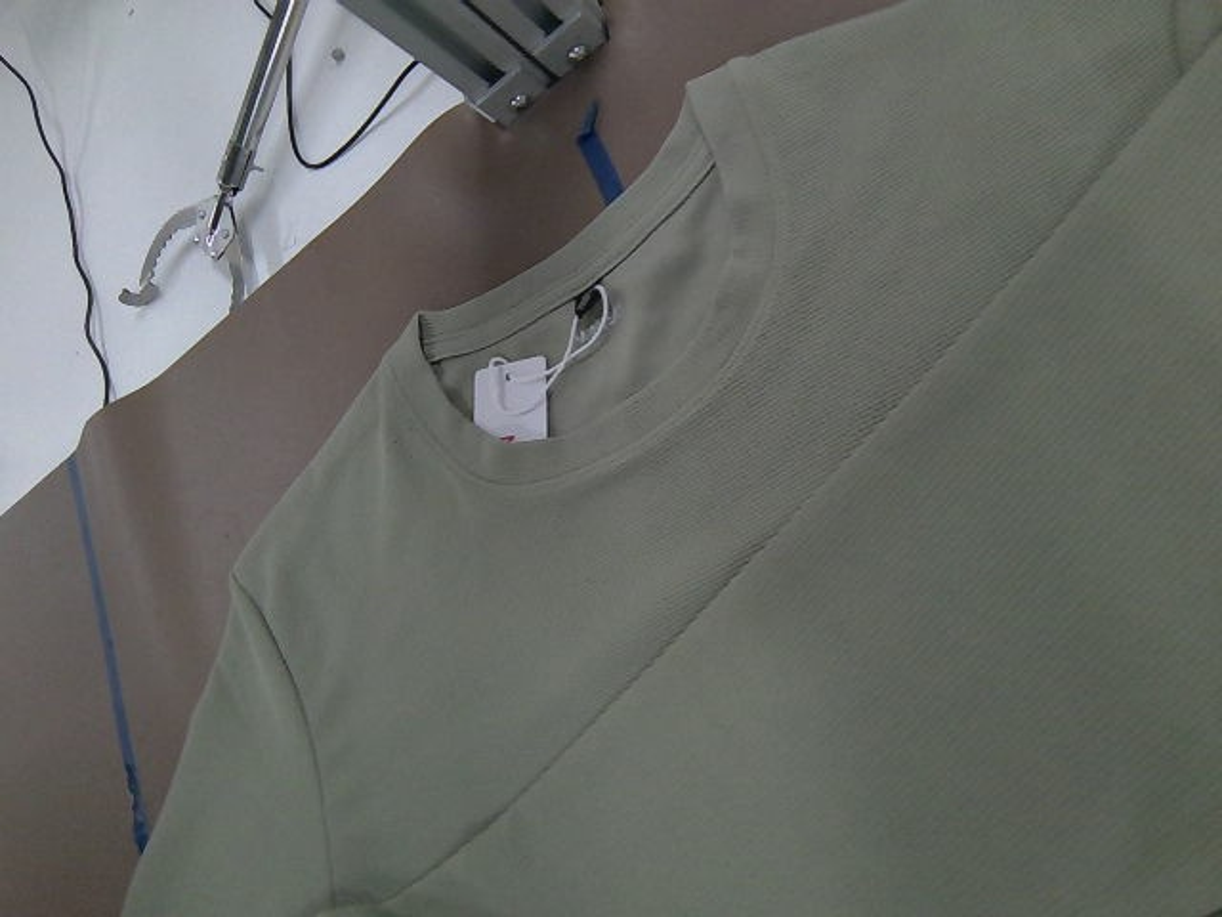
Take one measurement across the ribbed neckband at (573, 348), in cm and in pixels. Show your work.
Actual span ≈ 18.3 cm
Opposite edges: (445, 458), (768, 184)
Span in the image = √((768 − 445)² + (458 − 184)²) = 424 px
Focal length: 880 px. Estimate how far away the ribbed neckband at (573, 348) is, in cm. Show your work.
Distance from the camera = focal length × actual span ÷ span in the image = 880 × 18.3 ÷ 424 = 38.0 cm
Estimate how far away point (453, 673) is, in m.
0.387
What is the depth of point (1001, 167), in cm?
29.5
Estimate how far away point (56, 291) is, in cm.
79.3
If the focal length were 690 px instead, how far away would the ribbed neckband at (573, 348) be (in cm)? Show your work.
Distance from the camera = focal length × actual span ÷ span in the image = 690 × 18.3 ÷ 424 = 29.8 cm
